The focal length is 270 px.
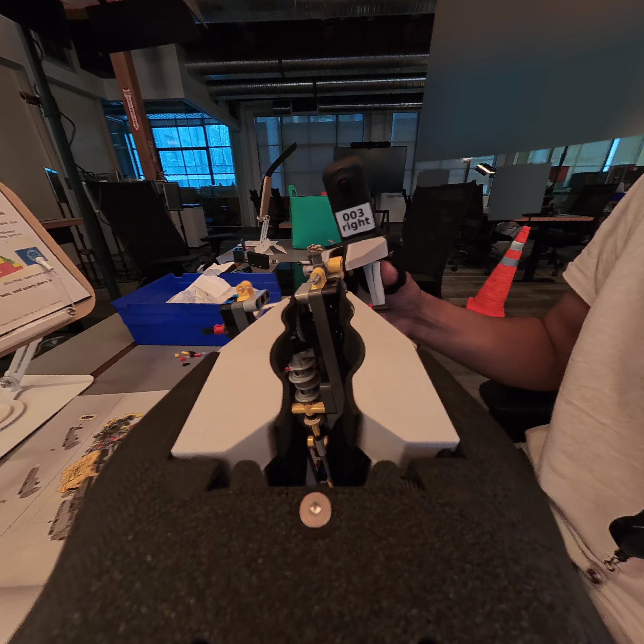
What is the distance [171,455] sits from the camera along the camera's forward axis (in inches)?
2.45

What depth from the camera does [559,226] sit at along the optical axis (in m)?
3.092

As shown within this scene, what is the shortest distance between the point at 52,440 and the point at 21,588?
201 millimetres

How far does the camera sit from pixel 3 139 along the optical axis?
10.474ft

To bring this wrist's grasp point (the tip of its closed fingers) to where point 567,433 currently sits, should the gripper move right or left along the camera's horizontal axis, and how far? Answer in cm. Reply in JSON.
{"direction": "right", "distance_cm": 26.5}

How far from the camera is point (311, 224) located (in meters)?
1.418

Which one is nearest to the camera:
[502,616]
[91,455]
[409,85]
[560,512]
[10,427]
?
[502,616]

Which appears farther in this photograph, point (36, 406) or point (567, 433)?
point (36, 406)

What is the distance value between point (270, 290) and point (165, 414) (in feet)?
2.144

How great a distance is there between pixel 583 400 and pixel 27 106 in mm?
5835

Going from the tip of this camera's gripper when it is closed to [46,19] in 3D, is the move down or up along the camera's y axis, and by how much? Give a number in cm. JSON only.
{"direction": "up", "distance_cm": 57.2}

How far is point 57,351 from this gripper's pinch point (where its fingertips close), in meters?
0.693

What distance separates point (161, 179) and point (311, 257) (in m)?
4.834

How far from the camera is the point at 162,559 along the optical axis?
0.143 feet

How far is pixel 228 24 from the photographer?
3.877m

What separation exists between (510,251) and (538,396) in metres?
2.031

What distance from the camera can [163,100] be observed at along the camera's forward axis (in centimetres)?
454.4

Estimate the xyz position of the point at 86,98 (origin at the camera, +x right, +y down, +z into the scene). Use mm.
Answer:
(-3666, -3468, 4198)

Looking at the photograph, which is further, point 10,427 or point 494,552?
point 10,427

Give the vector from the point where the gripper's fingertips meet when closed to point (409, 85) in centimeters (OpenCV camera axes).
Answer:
(149.8, -405.3, 449.8)

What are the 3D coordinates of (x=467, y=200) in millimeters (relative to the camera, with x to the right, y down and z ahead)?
(573, -479, 1065)

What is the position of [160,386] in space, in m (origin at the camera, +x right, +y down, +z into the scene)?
(-0.272, 0.109, 0.454)

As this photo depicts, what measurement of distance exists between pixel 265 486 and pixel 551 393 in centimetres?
53.4

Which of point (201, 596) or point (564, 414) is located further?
point (564, 414)

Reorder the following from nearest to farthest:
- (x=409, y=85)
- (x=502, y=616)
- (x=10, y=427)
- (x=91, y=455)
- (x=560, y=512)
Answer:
(x=502, y=616)
(x=560, y=512)
(x=91, y=455)
(x=10, y=427)
(x=409, y=85)

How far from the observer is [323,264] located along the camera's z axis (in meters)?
0.161

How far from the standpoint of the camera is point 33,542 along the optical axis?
0.824ft
